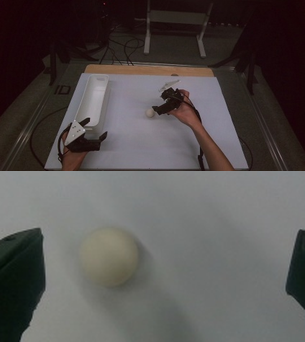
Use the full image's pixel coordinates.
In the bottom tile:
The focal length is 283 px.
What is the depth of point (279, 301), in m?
0.20
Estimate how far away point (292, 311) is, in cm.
20.2
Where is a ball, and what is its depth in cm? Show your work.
Pixel: (109, 256)
Edges: (79, 256), (139, 256)
Span in pixels = 139 - 79 = 60 px
Actual span ≈ 3.9 cm
Distance = focal length * actual span / span in pixels = 283 * 3.9 / 60 = 18.4 cm
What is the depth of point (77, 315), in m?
0.20
